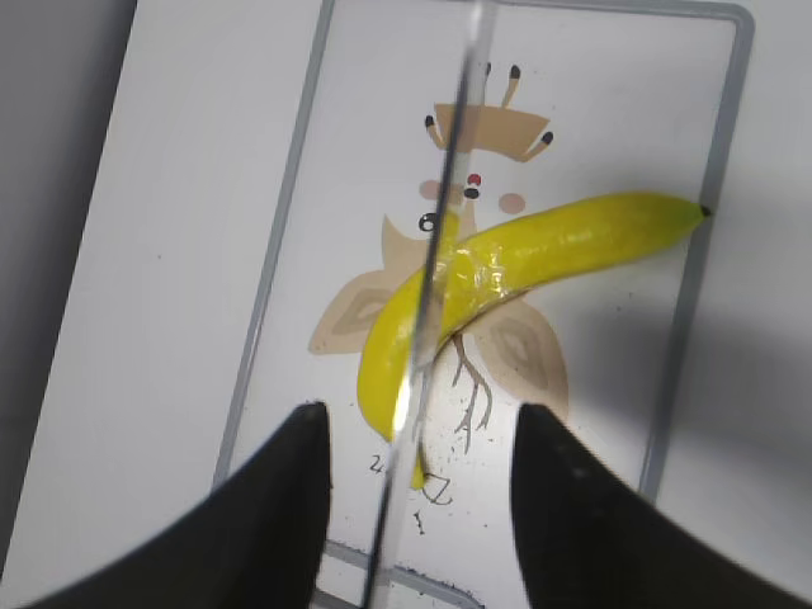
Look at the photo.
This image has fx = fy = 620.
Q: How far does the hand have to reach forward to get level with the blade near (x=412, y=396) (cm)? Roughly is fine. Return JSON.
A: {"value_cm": 17}
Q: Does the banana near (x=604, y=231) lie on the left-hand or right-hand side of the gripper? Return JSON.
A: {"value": "right"}
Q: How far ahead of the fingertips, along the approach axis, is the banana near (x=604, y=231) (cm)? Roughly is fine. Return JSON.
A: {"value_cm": 16}
